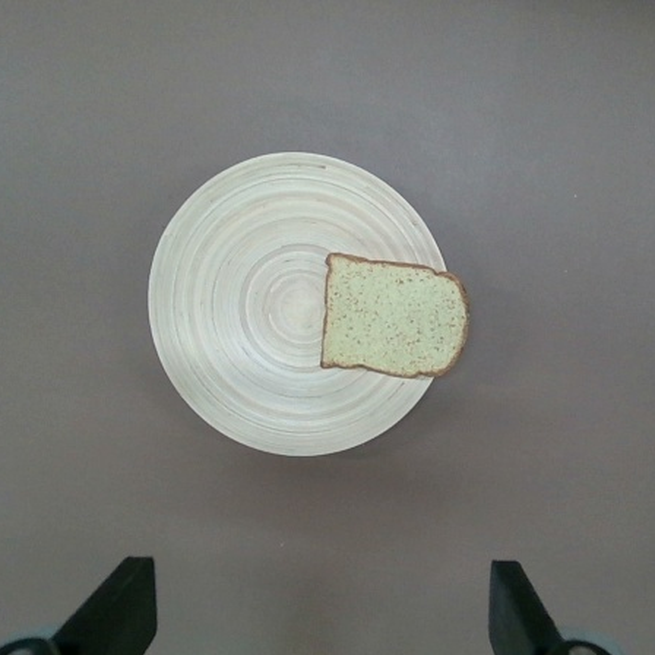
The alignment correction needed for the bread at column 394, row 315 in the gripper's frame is 1.6 inches to the right and 2.7 inches up.
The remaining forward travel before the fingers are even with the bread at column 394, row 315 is 15.4 inches.
